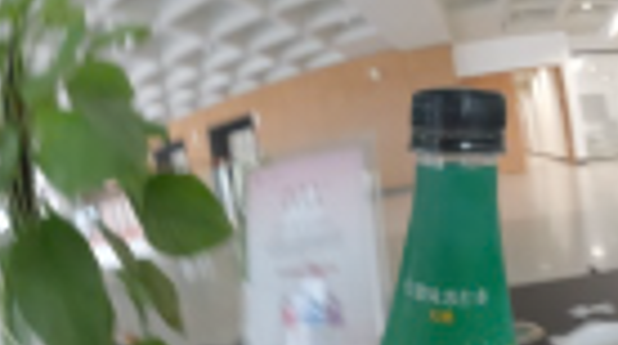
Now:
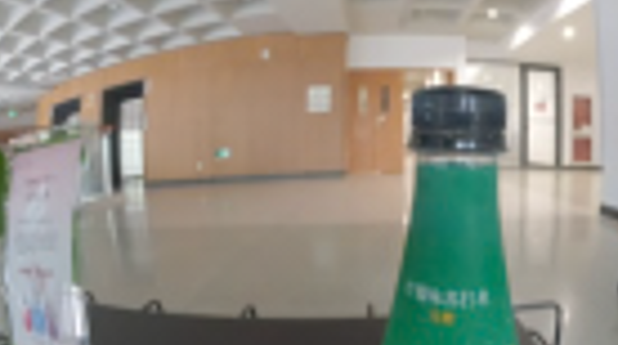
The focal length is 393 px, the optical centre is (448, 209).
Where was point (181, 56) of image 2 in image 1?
[286, 86]
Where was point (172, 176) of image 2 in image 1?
hidden
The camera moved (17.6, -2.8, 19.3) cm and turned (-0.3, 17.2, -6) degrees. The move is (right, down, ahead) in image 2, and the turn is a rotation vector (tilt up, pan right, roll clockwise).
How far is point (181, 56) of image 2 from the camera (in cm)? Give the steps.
Same point in image 1: (286, 86)
Lens distortion: too large to triangulate
Depth ≈ 603.3 cm
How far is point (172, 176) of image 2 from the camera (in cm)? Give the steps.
Same point in image 1: hidden, so can't triangulate
Depth ≈ 629.2 cm
